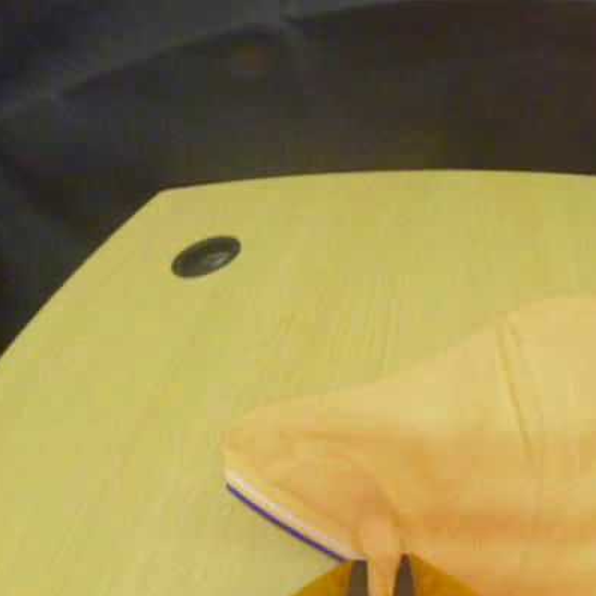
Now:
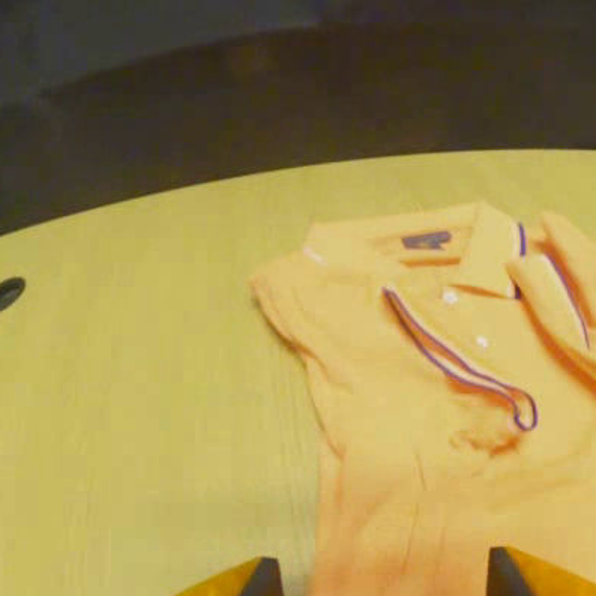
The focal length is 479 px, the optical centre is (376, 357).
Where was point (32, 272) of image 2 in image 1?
[249, 235]
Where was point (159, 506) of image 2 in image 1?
out of view
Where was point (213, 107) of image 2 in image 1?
[519, 79]
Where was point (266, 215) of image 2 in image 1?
[582, 228]
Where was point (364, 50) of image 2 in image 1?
out of view
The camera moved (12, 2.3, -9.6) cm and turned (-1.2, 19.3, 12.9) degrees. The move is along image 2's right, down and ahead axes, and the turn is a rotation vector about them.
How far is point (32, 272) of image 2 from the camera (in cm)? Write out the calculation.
In image 1: (249, 235)
Lens distortion: too large to triangulate
Depth by eye ≈ 40.4 cm
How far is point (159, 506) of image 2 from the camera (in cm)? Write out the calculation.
In image 1: out of view, so can't triangulate
Depth by eye ≈ 23.7 cm
